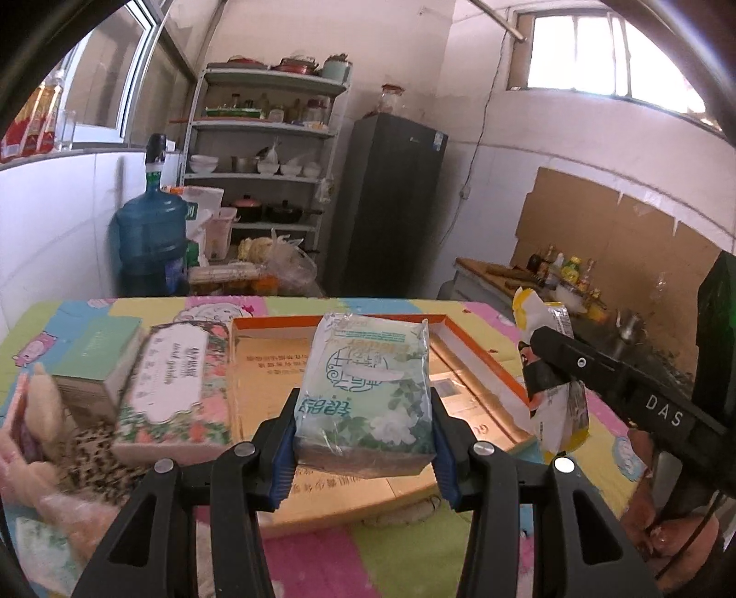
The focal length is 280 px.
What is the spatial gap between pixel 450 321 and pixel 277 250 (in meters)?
0.827

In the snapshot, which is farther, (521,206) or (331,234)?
(331,234)

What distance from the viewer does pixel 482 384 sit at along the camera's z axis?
0.330 meters

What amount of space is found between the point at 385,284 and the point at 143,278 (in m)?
1.688

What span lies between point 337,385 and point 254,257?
44.37 inches

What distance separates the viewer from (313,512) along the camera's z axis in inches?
6.25

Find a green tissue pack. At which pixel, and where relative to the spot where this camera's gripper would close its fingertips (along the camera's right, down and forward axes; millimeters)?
(368,391), offset (1, -8, -25)

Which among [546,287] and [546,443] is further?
[546,287]

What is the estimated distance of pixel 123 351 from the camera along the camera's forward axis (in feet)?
0.519

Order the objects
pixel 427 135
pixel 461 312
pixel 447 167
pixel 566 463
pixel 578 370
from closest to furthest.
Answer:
pixel 566 463 < pixel 578 370 < pixel 461 312 < pixel 427 135 < pixel 447 167

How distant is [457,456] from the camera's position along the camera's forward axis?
0.074 m

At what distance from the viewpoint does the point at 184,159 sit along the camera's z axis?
1255 millimetres

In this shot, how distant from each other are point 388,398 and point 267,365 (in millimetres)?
209

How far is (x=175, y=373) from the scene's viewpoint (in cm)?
16.6

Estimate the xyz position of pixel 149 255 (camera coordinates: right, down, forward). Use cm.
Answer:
(-68.7, -21.2, 68.9)

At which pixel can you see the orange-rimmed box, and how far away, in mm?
(478,354), 351 mm

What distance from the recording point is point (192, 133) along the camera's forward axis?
1.265 metres

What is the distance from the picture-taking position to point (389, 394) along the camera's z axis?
106 millimetres

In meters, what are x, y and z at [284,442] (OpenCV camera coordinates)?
(-0.026, 0.040, 0.085)
